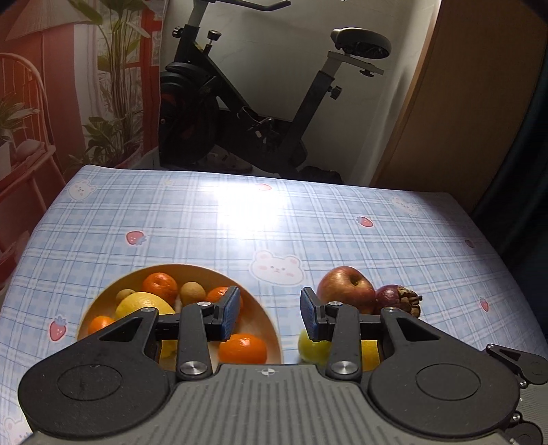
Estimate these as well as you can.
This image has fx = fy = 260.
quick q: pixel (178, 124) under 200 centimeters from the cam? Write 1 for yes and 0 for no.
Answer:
1
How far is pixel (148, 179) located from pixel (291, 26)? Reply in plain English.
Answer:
About 100.1 centimeters.
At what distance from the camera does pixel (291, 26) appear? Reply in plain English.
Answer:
The camera is 86.4 centimeters from pixel (291, 26).
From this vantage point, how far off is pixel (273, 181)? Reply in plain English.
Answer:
About 44.9 centimeters from the camera.
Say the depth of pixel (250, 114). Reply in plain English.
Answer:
I'd estimate 79.5 centimeters.
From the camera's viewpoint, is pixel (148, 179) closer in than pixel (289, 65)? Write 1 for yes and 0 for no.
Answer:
1
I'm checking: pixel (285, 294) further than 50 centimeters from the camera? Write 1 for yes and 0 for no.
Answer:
0
